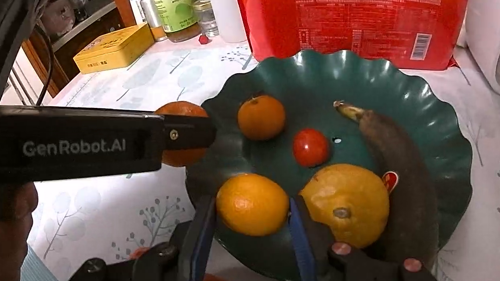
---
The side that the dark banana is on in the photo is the right.
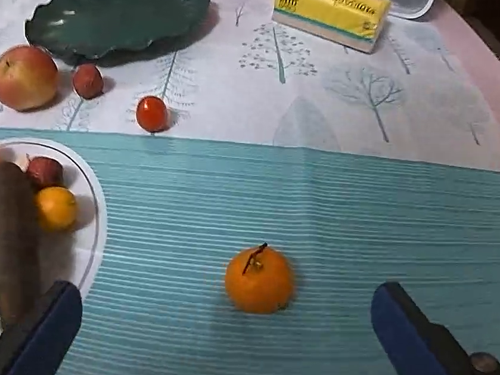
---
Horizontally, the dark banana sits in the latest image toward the left.
